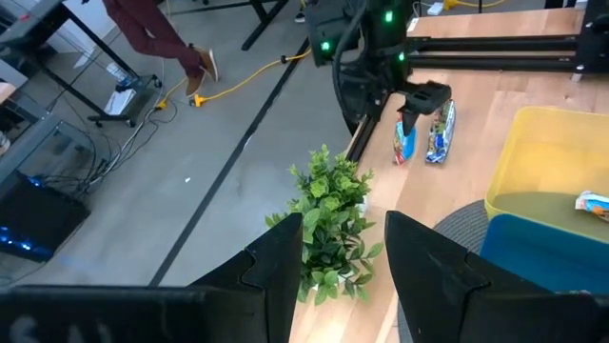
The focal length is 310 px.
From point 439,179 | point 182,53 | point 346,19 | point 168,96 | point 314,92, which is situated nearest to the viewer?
point 346,19

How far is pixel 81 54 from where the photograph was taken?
3.908m

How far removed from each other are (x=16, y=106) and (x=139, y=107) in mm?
896

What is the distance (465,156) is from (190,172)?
1956 millimetres

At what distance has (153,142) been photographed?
257.5 cm

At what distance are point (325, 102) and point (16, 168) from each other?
7.428 ft

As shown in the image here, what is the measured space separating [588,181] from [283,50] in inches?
98.05

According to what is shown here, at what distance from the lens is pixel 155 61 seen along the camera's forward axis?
3.522 m

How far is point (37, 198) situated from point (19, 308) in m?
2.868

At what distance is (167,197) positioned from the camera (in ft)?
6.906

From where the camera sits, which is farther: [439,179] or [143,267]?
[143,267]

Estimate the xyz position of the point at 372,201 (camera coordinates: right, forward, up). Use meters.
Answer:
(0.117, 0.552, -0.048)

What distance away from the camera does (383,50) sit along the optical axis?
41.3cm

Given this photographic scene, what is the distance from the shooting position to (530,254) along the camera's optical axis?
41.5 cm

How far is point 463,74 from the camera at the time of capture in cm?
63.2

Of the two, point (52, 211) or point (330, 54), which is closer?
point (330, 54)

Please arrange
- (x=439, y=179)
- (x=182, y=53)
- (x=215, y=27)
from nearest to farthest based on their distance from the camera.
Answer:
(x=439, y=179) → (x=182, y=53) → (x=215, y=27)

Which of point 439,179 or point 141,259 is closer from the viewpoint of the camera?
point 439,179

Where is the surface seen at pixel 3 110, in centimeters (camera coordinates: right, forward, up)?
(-235.3, 236.2, 49.2)

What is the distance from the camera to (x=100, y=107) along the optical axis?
3169 mm

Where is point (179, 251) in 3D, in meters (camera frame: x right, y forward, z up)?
(-0.747, 1.792, -0.446)

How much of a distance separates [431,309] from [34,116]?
3271mm

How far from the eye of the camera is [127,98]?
2951 mm
